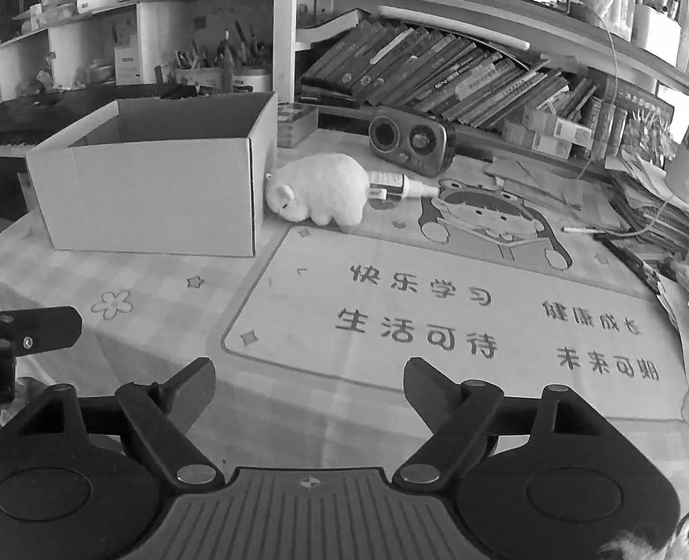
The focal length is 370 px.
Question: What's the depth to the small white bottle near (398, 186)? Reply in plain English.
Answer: The small white bottle near (398, 186) lies at roughly 461 mm from the camera.

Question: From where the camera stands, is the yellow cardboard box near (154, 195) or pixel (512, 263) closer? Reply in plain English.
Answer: Of the two, the yellow cardboard box near (154, 195) and pixel (512, 263), the one nearest the camera is the yellow cardboard box near (154, 195).

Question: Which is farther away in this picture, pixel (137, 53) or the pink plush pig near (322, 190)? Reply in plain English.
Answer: Seen from the camera, of pixel (137, 53) and the pink plush pig near (322, 190) the further one is pixel (137, 53).

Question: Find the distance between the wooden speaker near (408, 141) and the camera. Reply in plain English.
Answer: The estimated depth of the wooden speaker near (408, 141) from the camera is 545 mm.

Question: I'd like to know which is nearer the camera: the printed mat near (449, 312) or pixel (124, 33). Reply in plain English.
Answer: Depth-wise, of the printed mat near (449, 312) and pixel (124, 33), the nearer is the printed mat near (449, 312).

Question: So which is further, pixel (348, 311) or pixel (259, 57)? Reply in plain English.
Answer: Measured from the camera, the farther of pixel (348, 311) and pixel (259, 57) is pixel (259, 57).

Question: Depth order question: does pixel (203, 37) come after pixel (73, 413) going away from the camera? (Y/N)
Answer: Y.

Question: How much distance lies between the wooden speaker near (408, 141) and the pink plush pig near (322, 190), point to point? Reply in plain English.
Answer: The wooden speaker near (408, 141) and the pink plush pig near (322, 190) are 244 mm apart.

